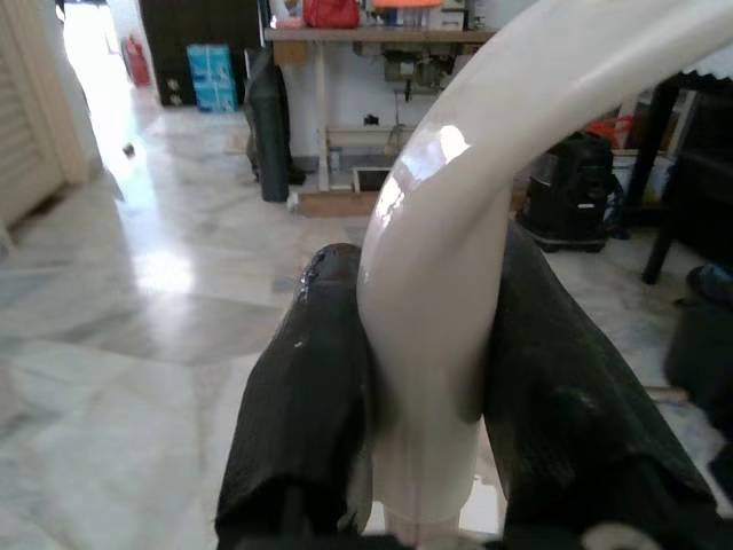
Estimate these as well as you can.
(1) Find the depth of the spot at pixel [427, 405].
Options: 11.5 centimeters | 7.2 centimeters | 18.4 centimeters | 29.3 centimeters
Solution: 7.2 centimeters
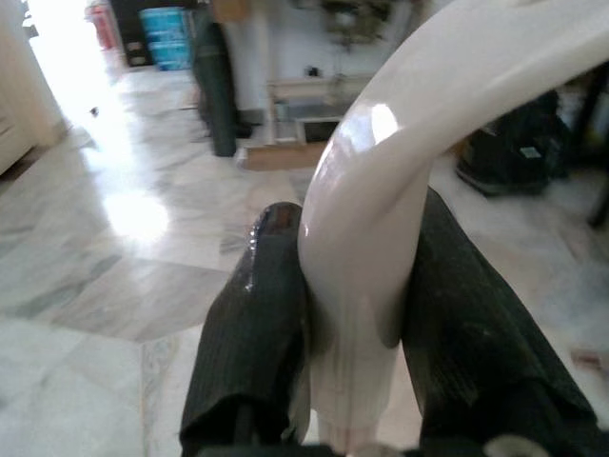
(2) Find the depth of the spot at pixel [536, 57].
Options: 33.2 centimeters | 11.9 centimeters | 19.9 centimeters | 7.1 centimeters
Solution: 7.1 centimeters
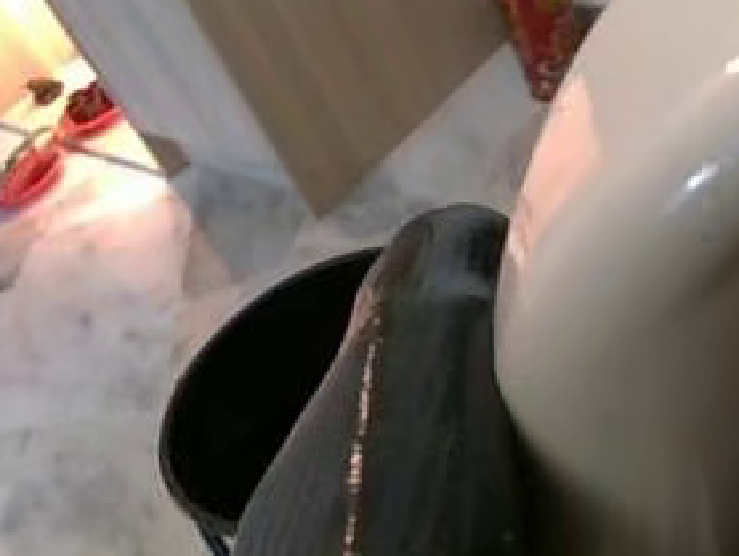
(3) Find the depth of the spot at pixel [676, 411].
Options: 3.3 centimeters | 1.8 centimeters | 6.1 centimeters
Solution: 6.1 centimeters
